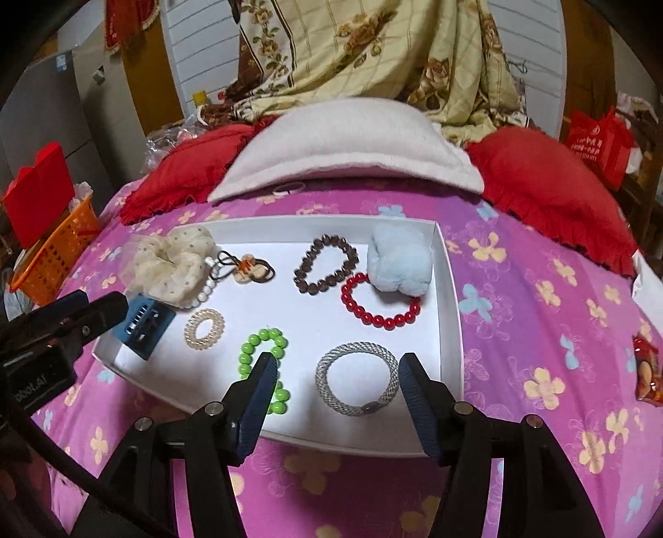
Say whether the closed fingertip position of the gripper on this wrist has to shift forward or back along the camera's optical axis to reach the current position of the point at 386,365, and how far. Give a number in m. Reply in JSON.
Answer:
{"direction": "forward", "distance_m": 0.050}

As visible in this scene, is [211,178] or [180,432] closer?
[180,432]

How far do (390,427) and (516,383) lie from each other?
106 mm

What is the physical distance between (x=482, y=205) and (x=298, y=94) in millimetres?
718

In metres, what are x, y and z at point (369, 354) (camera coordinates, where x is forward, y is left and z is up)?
(0.186, -0.027, -0.045)

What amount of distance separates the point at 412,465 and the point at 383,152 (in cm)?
34.7

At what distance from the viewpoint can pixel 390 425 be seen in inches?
5.96

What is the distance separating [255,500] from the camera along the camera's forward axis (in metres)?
0.124

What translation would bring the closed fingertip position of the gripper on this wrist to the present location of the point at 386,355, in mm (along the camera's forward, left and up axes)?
(50, -37, -8)

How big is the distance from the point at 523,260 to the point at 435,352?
0.161 meters

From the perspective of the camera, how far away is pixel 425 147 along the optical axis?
291 millimetres

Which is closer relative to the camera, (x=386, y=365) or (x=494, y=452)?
(x=494, y=452)

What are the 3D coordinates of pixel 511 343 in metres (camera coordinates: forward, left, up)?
(0.174, -0.149, -0.041)

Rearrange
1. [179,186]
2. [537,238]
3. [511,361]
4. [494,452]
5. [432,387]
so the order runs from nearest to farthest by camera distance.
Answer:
[494,452] → [432,387] → [511,361] → [537,238] → [179,186]

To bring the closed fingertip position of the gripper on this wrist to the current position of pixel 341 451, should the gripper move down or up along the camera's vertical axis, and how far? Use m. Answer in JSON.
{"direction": "down", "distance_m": 0.050}

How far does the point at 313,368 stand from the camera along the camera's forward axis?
0.608 ft

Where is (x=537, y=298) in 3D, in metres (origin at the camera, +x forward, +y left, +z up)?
(0.190, -0.197, -0.004)

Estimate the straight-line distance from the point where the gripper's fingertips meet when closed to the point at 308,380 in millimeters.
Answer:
60

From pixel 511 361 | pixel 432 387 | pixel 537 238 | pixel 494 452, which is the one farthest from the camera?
pixel 537 238

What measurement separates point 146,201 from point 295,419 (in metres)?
0.551

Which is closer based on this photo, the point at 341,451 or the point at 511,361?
the point at 341,451

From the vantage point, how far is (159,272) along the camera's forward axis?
21.8 cm

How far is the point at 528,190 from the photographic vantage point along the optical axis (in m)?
0.269

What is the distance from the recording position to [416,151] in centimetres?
29.3

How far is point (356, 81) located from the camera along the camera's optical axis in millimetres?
571

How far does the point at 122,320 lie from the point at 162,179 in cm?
46.0

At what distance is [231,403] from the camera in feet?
0.253
